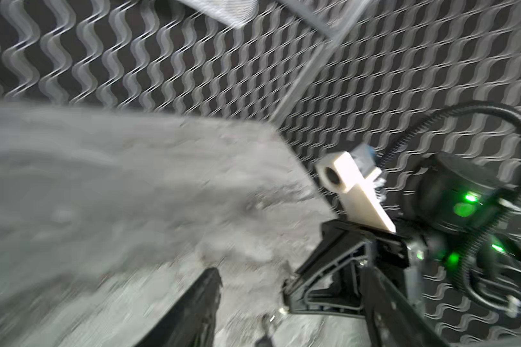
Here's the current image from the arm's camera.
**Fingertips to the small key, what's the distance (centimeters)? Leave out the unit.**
37.6

